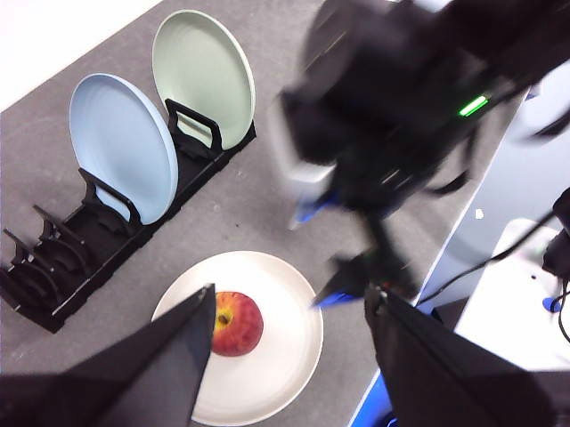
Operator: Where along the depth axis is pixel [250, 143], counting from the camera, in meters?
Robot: Roughly 0.661 meters
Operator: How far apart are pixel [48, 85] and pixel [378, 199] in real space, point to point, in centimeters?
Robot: Roughly 76.7 centimeters
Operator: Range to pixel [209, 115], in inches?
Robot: Roughly 24.4 inches
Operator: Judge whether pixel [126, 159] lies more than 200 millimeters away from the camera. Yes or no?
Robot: Yes
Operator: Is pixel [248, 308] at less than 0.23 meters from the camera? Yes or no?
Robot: No
